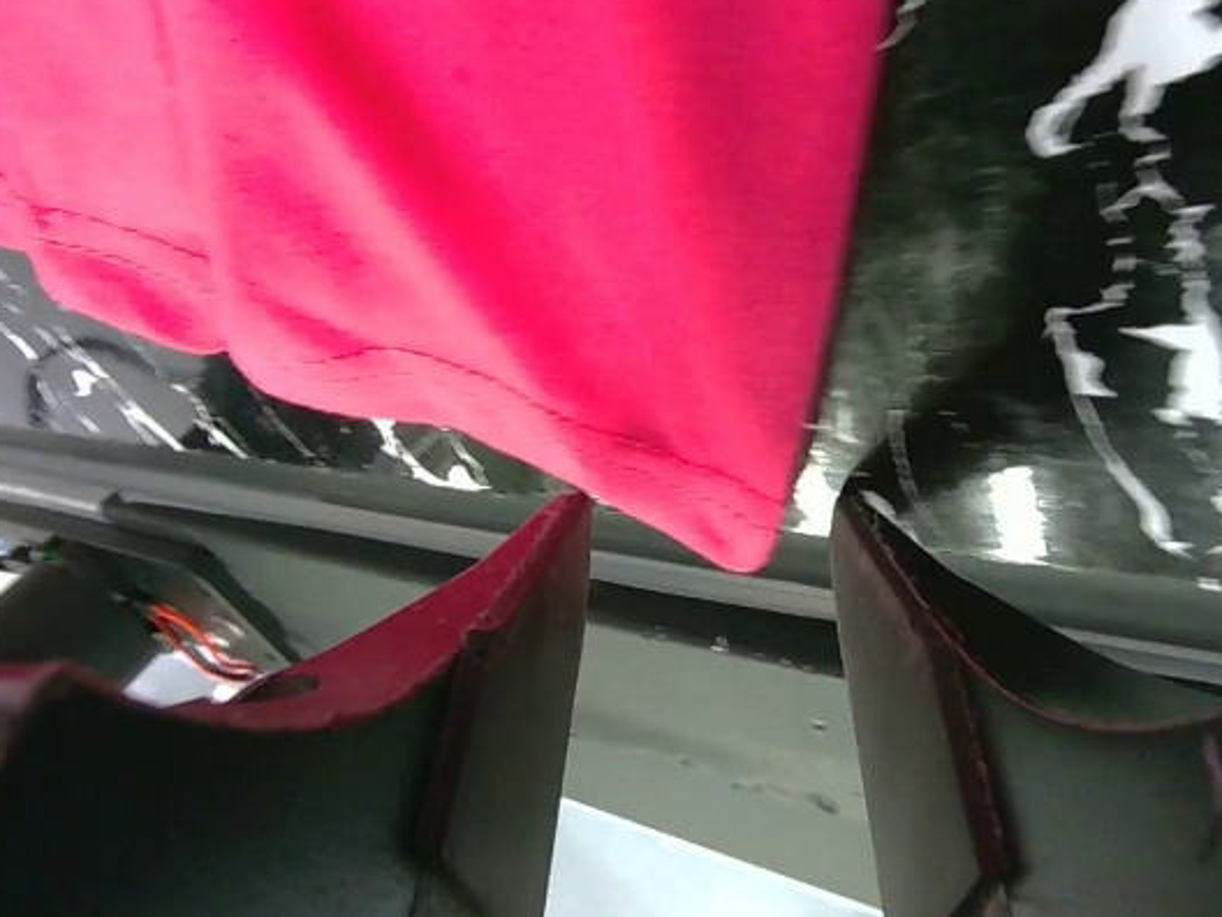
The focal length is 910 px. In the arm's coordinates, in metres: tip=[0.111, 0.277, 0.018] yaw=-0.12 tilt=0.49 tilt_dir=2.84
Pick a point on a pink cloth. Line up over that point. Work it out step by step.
Pink cloth: pixel (470, 137)
Spot straight below the gripper: (710, 519)
Error right in the image ≈ -0.034 m
Error up in the image ≈ 0.060 m
Image right, in the arm's axes = (cos(yaw), sin(yaw)) = (cos(-0.12), sin(-0.12)) = (0.993, -0.120)
Image up, in the arm's axes = (-sin(yaw), cos(yaw)) = (0.120, 0.993)
Move = error right · image right + error up · image up = -0.034 · (0.993, -0.120) + 0.060 · (0.120, 0.993) = (-0.027, 0.064) m
Target = tip + move = (0.111, 0.277) + (-0.027, 0.064) = (0.084, 0.341) m
Distance to move = √((-0.027)² + 0.064²) = 0.069 m
Lined up to begin with (within 0.02 m)? 0.069 ≥ 0.02, so no
